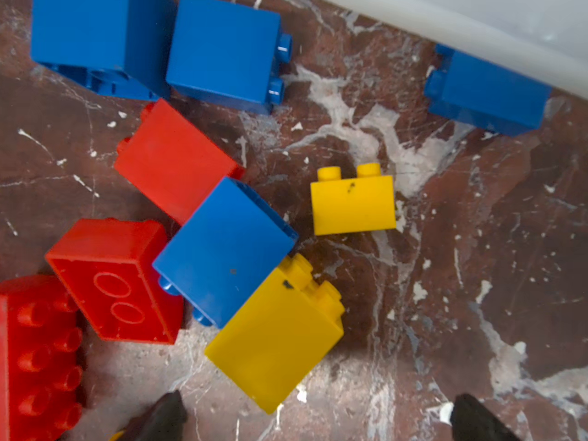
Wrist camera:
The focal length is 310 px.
[request] To widen the gap between the tilted blue brick at (x=225, y=249) and the lone blue brick at (x=487, y=92) by nudging only the lone blue brick at (x=487, y=92), which side of the lone blue brick at (x=487, y=92) do you touch, right or left, in the camera's view?
A. left B. right
[reply] A. left
[request] If crop_x is updated from the large yellow brick at (x=275, y=334)'s center x to the lone blue brick at (x=487, y=92)'s center x, does the crop move toward the right or left?
A. left B. right
[reply] B. right
[request] If I crop a thin strip at a time from the left side, which of the small yellow brick at (x=353, y=204) or the tilted blue brick at (x=225, y=249) stays in the picture longer?
A. the tilted blue brick B. the small yellow brick
[reply] B. the small yellow brick
[request] If this photo were flipped upside down, would the small yellow brick at (x=353, y=204) appear above the lone blue brick at (x=487, y=92)?
A. no B. yes
[reply] B. yes
